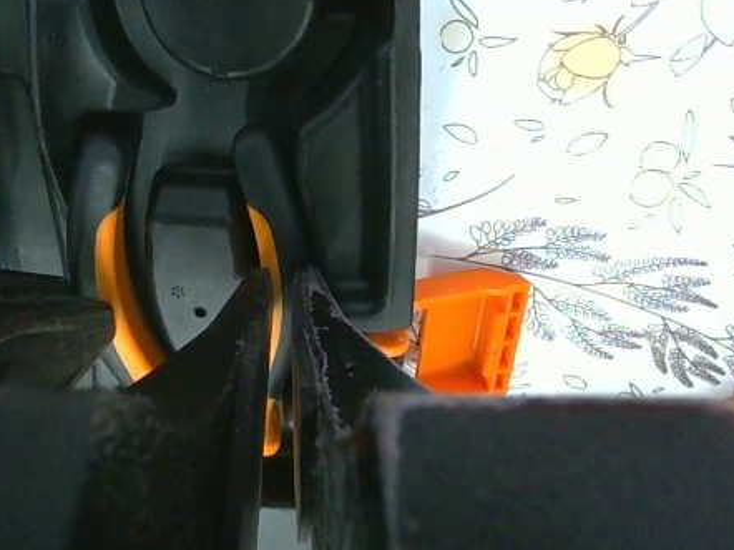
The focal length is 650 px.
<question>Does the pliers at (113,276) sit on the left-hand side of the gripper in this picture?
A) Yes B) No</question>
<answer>A</answer>
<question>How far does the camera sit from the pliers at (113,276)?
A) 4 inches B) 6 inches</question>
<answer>B</answer>
